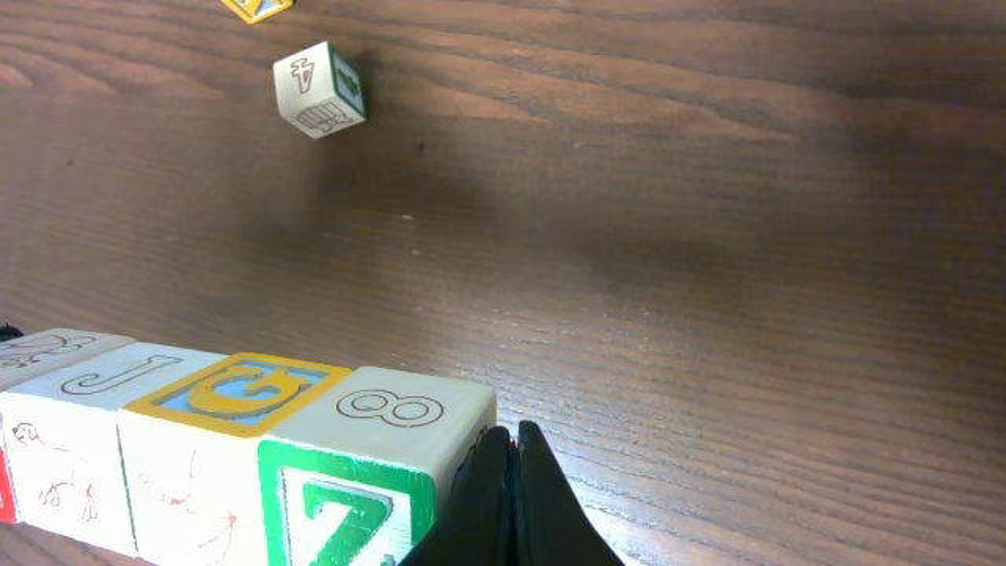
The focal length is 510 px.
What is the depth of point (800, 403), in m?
0.188
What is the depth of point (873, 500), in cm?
17.7
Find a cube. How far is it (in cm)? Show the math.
Pixel: (319, 91)
Edges: (278, 105), (357, 77)
Apparent size = sqrt((357 - 278)^2 + (105 - 77)^2) = 84 px
True size: about 4.0 cm
Distance = focal length * true size / apparent size = 510 * 4.0 / 84 = 24.3 cm
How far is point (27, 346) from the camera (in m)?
0.121
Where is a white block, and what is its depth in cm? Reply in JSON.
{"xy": [60, 407], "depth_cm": 9.3}
